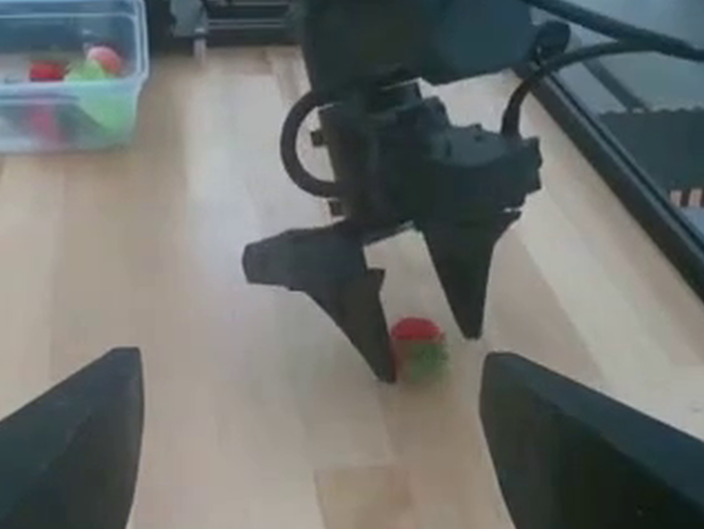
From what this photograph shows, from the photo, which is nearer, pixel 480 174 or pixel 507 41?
pixel 507 41

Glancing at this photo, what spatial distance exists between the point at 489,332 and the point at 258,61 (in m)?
0.391

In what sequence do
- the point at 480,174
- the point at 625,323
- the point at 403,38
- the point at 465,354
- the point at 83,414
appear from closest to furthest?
the point at 83,414, the point at 403,38, the point at 480,174, the point at 465,354, the point at 625,323

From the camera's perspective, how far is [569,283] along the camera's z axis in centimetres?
52.6

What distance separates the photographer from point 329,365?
438mm

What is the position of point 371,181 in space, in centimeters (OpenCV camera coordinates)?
(0.9, -4.4, 39.2)

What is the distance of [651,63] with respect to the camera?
2.894 m

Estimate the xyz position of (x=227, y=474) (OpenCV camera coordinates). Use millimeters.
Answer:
(-66, 110, 372)

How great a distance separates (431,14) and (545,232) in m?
0.280

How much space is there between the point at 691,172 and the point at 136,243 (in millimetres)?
2188

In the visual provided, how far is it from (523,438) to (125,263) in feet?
1.377

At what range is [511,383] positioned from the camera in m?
0.102

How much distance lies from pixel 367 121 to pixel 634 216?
29.6 centimetres

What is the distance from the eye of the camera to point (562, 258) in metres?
0.547

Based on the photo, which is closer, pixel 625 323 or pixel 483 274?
pixel 483 274

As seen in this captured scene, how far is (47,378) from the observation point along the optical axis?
0.397 m

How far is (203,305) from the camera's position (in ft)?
1.510

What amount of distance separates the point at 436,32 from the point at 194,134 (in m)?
0.331

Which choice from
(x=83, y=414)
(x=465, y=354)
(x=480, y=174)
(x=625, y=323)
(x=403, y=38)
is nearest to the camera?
(x=83, y=414)

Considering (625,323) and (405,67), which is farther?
(625,323)

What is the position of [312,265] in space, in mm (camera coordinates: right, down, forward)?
(-21, 1, 366)

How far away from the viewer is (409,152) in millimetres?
389

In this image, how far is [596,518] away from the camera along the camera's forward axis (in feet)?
0.272
